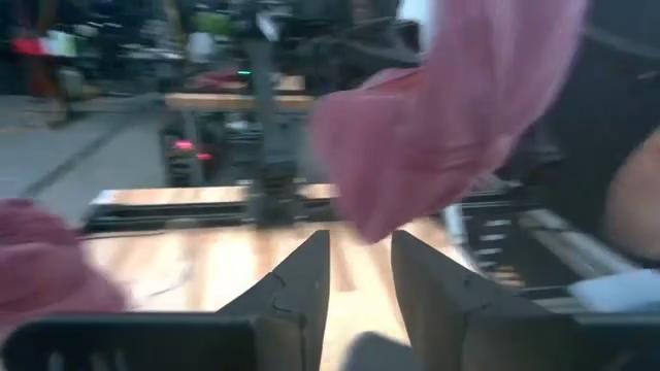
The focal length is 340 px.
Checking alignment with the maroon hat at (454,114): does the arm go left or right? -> right
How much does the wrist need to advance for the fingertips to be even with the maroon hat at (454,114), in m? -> 0.027 metres
